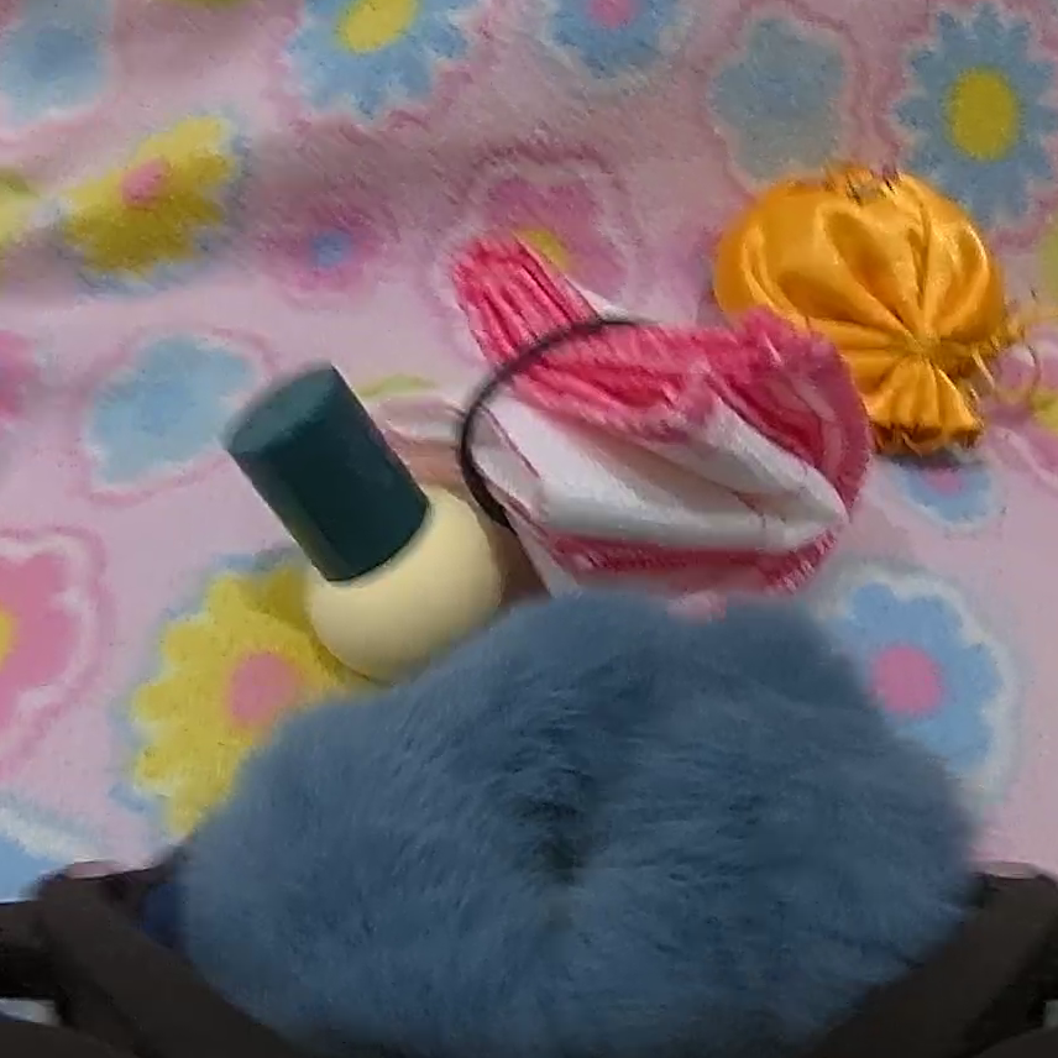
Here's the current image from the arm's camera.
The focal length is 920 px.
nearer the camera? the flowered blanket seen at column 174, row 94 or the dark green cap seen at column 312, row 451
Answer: dark green cap
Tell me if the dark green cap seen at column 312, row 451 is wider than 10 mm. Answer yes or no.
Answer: yes
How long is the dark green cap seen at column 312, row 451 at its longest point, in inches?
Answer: 1.4
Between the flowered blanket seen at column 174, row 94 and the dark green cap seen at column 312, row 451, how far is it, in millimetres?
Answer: 178
